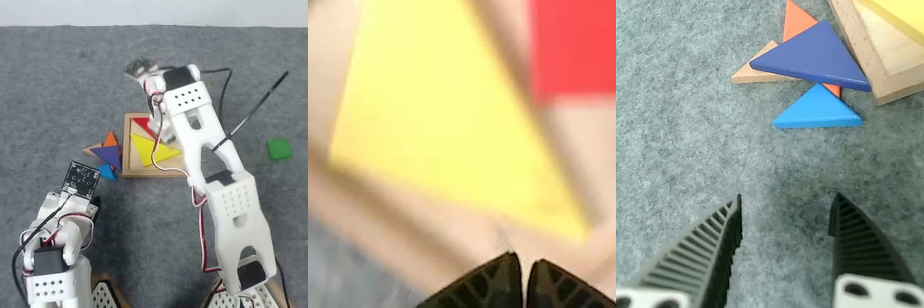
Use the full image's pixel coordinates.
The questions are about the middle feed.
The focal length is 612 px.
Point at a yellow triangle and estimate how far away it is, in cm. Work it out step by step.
Position in the image: (442, 84)
Endpoints: (331, 142), (498, 52)
Span in pixels = √((498 - 331)² + (142 - 52)²) = 190 px
Real span ≈ 5.1 cm
Distance from the camera = focal length × real span / span in pixels = 612 × 5.1 / 190 = 16.4 cm
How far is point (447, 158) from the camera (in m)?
0.161
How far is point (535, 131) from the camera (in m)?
0.157
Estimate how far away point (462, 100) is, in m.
0.154
